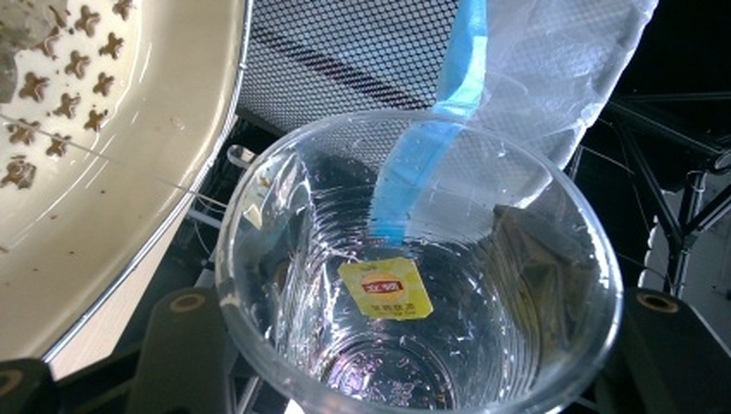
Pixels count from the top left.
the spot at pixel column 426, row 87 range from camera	19.6 centimetres
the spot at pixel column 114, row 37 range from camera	10.3 centimetres
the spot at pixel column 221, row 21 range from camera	11.4 centimetres
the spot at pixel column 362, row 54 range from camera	19.7 centimetres
